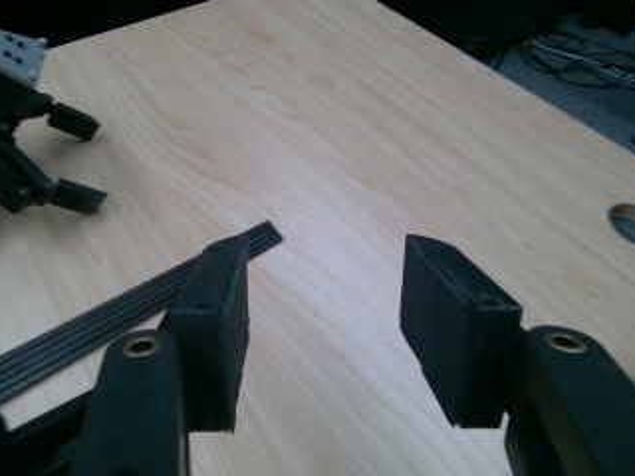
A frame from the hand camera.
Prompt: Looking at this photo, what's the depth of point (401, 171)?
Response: 15.9 inches

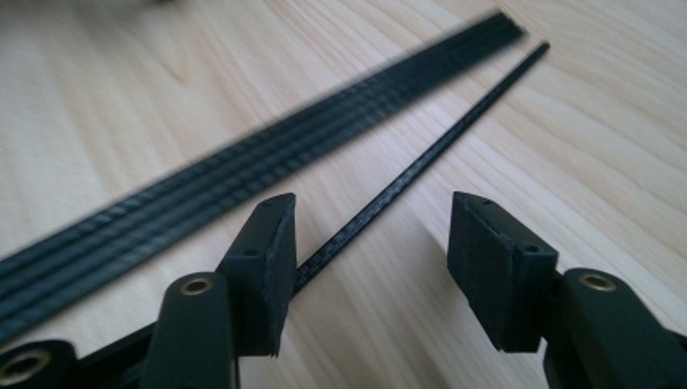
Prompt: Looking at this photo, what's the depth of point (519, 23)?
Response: 6.0 inches

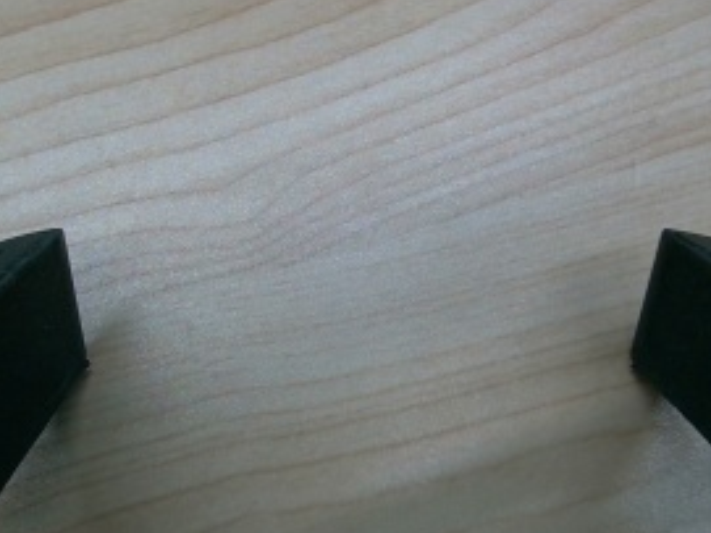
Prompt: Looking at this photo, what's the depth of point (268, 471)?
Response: 3.4 inches

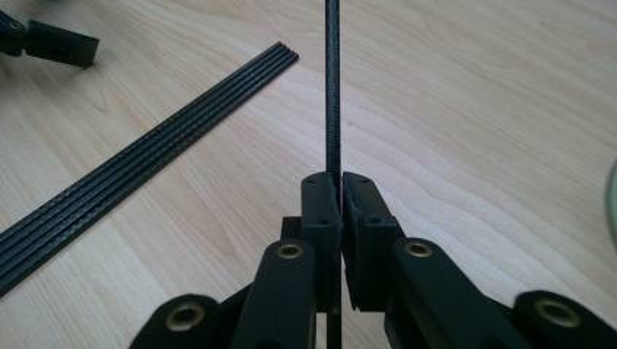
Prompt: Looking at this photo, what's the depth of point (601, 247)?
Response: 6.9 inches

